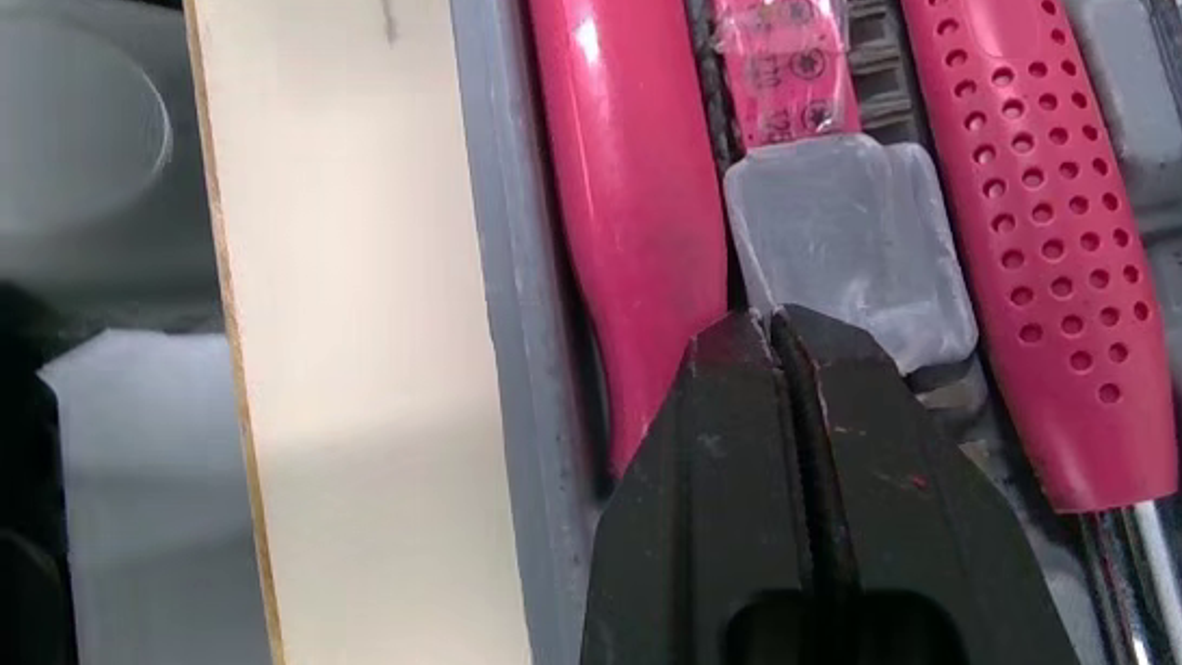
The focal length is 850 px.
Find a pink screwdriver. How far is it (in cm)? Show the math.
Location: (1035, 191)
Endpoints: (976, 307), (1145, 262)
Size in the image = √((1145 − 976)² + (307 − 262)²) = 175 px
Actual size ≈ 2.1 cm
Depth = focal length × actual size / size in the image = 850 × 2.1 / 175 = 10.2 cm
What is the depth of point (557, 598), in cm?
9.8
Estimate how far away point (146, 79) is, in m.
0.218
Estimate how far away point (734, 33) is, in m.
0.110
